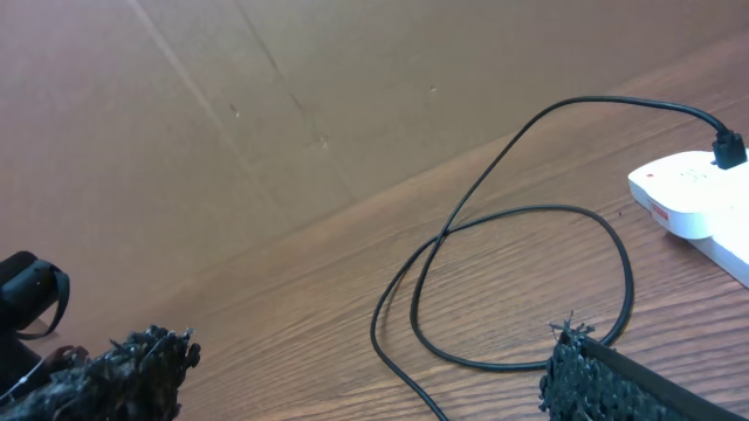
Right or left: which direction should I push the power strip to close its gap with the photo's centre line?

left

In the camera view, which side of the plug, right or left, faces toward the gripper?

left

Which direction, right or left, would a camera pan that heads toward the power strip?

right

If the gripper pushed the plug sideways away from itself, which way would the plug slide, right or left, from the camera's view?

right

